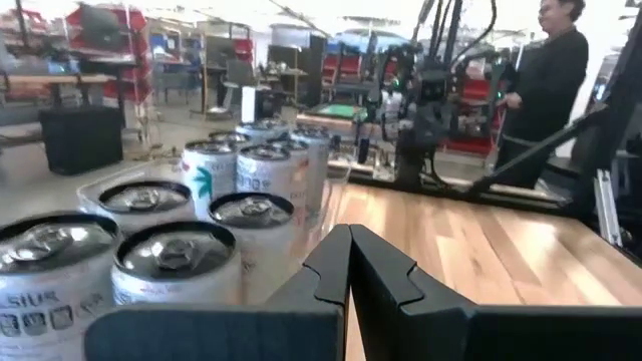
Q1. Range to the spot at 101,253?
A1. 6 inches.

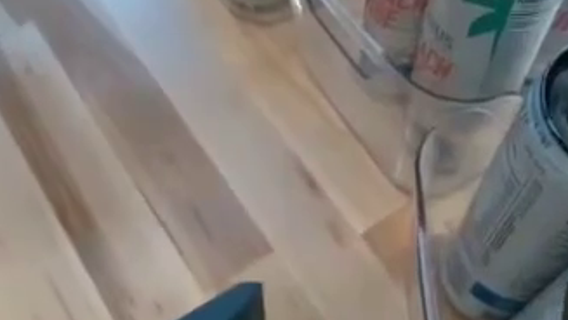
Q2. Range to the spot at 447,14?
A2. 10 inches.

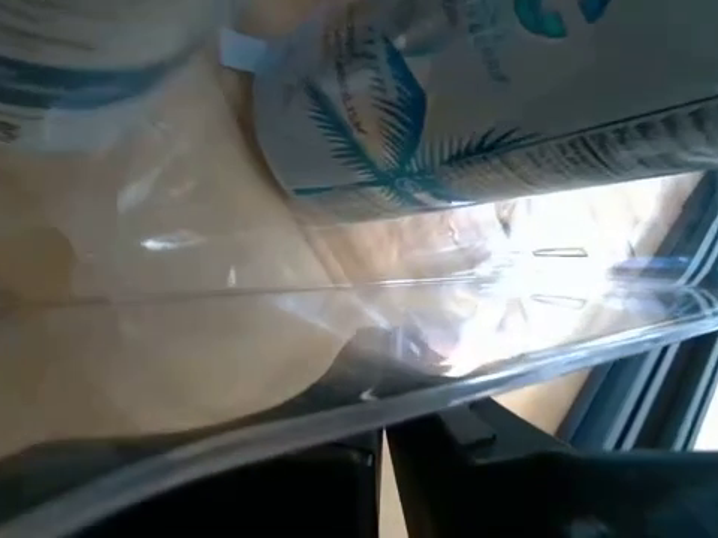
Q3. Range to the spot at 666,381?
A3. 10 inches.

